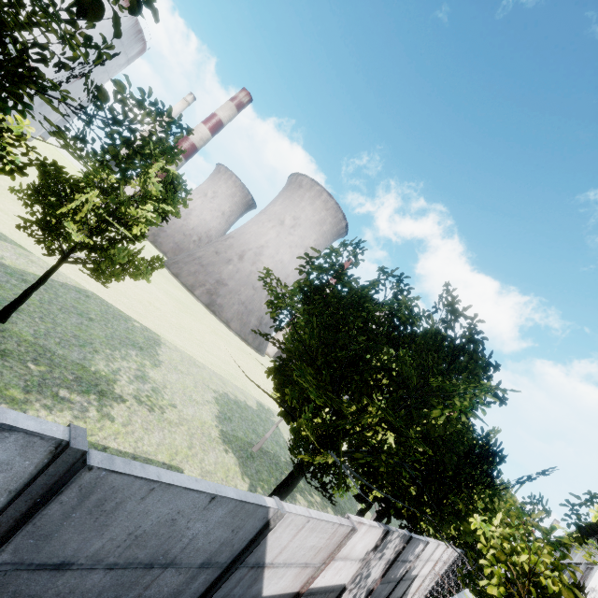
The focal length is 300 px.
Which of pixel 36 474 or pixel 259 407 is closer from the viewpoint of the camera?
pixel 36 474

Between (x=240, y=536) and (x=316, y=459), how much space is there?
5321 mm

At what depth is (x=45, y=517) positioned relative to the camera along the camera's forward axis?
7.15ft

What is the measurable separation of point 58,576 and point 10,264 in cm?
1509

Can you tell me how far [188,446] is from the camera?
11844mm

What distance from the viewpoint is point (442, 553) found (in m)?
15.6

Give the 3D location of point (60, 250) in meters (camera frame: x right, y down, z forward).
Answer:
(-8.31, -1.68, 10.41)

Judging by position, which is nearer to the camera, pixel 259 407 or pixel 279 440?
pixel 279 440

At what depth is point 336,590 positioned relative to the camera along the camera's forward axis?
7.46 meters

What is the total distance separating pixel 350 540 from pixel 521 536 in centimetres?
332

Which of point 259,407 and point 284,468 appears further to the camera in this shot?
point 259,407

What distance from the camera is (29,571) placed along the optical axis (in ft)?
7.54

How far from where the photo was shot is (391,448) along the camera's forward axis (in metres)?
8.64

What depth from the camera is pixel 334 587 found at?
23.7 feet

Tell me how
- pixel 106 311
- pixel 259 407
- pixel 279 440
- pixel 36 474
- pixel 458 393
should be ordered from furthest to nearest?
1. pixel 259 407
2. pixel 279 440
3. pixel 106 311
4. pixel 458 393
5. pixel 36 474

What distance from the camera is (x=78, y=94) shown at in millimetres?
65500

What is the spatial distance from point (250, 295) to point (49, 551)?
71.9 m

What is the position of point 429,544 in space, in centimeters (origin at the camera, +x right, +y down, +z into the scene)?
(542, 1020, 1244)

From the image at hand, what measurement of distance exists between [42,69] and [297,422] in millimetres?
83448

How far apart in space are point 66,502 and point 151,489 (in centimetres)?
61

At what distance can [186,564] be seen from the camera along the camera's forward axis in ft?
11.1

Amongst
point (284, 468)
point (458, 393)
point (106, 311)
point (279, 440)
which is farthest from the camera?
point (279, 440)

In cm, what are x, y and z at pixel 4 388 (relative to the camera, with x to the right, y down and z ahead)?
(-721, 218, 731)
